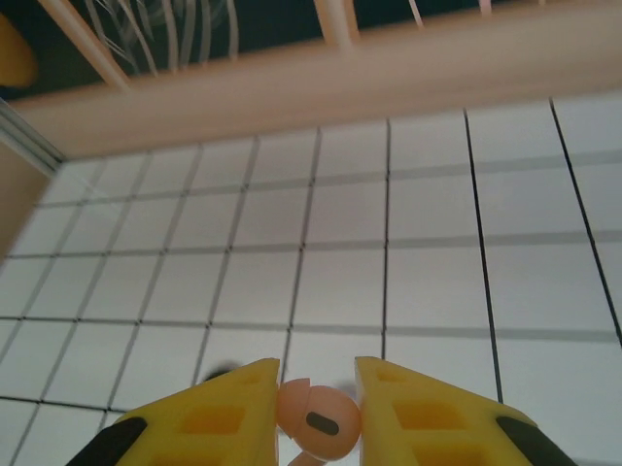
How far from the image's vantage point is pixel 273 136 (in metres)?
0.586

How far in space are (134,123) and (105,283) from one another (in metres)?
0.292

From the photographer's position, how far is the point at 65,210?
25.11 inches

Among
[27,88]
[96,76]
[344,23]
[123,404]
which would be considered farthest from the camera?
[27,88]

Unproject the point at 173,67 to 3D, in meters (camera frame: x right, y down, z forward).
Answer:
(-0.198, -0.244, 0.549)

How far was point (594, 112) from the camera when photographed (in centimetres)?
44.9

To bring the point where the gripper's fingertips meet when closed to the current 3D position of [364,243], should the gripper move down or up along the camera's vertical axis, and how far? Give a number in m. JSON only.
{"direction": "up", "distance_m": 0.027}

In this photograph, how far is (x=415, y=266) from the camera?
1.343ft

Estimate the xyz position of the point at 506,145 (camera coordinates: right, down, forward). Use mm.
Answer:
(236, -111, 458)

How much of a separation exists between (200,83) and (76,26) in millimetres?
173

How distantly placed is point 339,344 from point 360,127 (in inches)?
12.15

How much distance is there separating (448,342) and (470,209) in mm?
154

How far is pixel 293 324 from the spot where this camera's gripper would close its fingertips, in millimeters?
327

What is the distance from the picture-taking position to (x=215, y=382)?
3.01 inches

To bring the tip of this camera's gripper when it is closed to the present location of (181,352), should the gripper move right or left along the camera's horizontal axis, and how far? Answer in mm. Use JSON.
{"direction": "left", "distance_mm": 149}

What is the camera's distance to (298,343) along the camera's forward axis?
401 millimetres

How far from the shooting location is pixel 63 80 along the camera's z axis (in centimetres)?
59.6

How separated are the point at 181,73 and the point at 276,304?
0.369 metres

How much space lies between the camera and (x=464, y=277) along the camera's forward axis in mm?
389

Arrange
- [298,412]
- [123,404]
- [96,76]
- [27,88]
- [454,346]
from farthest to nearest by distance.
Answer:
[27,88], [96,76], [123,404], [454,346], [298,412]

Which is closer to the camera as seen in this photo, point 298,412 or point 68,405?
point 298,412

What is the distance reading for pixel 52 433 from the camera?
1.390 ft

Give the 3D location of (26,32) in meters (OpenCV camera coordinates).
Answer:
(-0.398, -0.287, 0.534)

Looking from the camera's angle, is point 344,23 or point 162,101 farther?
point 162,101

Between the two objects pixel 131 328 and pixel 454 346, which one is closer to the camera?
pixel 454 346

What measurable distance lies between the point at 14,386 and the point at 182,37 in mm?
496

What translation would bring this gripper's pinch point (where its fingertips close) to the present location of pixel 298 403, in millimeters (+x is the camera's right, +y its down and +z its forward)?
(-5, 3, -6)
